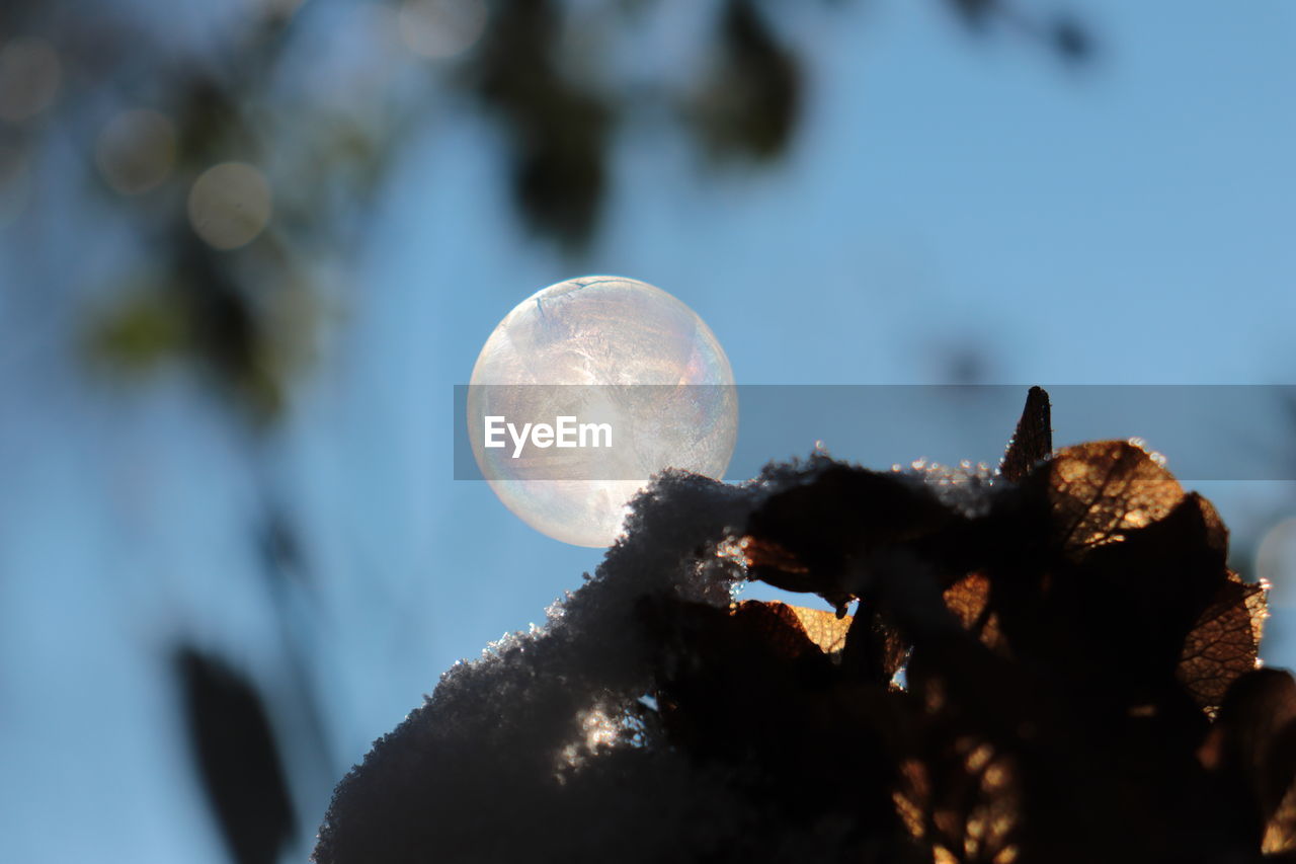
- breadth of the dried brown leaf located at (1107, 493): 1.6 centimetres
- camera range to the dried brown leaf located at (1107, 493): 14.7 centimetres
